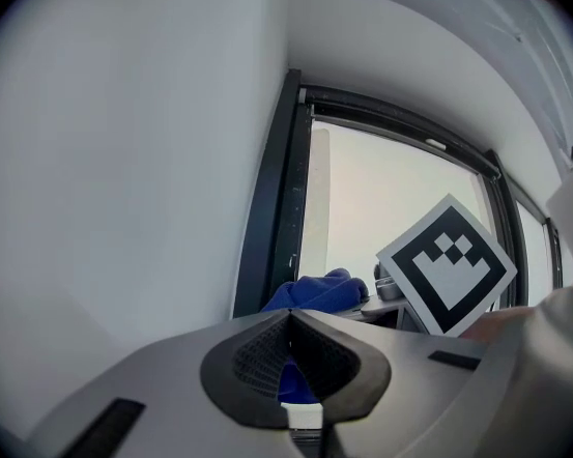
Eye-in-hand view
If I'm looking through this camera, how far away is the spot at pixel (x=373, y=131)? 0.352 meters.
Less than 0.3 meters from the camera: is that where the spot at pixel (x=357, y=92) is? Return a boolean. False
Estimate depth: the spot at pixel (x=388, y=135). 0.349 meters.
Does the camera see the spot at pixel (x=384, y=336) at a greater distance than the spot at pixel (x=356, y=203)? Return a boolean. False
